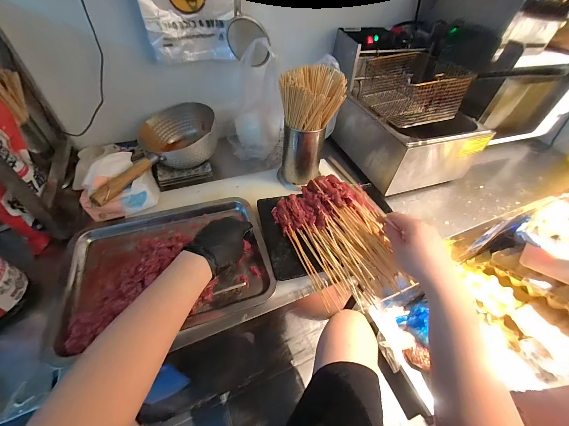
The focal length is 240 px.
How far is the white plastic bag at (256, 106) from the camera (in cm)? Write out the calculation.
Edges: (264, 38), (248, 159)
True span ≈ 31.5 cm
Apparent span = √((264 - 248)² + (159 - 38)²) = 122 px
Distance from the camera = focal length · true span / apparent span = 240 · 31.5 / 122 = 62.0 cm
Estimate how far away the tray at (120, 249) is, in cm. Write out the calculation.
Edges: (42, 347), (276, 282)
True span ≈ 45.6 cm
Apparent span = √((276 - 42)² + (347 - 282)²) = 243 px
Distance from the camera = focal length · true span / apparent span = 240 · 45.6 / 243 = 45.0 cm
